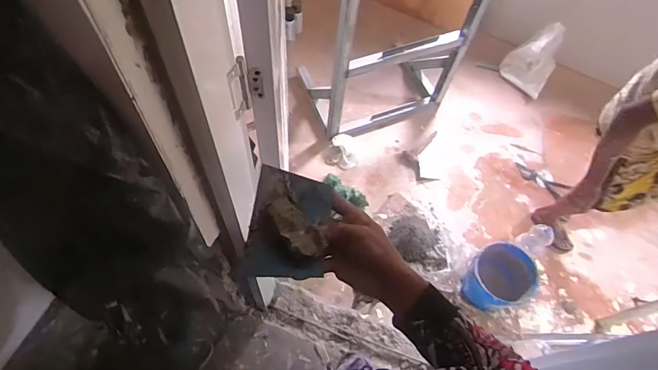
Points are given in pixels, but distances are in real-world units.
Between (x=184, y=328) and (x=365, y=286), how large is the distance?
3.598 feet

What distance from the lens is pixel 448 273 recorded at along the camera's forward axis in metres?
1.929

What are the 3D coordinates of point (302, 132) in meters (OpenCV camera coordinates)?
(-0.136, -0.270, 2.129)

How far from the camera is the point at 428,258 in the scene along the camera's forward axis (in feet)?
6.238

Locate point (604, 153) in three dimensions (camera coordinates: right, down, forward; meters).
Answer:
(0.820, -0.094, 1.235)

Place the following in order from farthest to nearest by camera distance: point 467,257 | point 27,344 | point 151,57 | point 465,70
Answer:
point 465,70, point 467,257, point 27,344, point 151,57

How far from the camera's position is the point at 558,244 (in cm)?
208.0

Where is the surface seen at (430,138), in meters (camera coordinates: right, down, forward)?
(0.557, -0.257, 2.280)

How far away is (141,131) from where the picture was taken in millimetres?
491

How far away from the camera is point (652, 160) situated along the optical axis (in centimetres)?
158.3

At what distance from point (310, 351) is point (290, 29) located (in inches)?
68.70

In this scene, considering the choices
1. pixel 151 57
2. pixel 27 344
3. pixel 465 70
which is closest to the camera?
pixel 151 57

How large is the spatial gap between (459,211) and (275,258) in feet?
5.753

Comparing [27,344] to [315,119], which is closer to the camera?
[27,344]

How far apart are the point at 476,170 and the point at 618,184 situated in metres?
0.687

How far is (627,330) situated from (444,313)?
2.022 meters

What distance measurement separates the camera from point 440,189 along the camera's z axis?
6.953 ft

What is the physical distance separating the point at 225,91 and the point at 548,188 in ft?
6.946

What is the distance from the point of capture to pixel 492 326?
5.922ft

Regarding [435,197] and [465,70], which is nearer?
[435,197]

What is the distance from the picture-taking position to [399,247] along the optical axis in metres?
1.886

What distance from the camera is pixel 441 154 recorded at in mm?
2209

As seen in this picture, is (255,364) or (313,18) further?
(313,18)
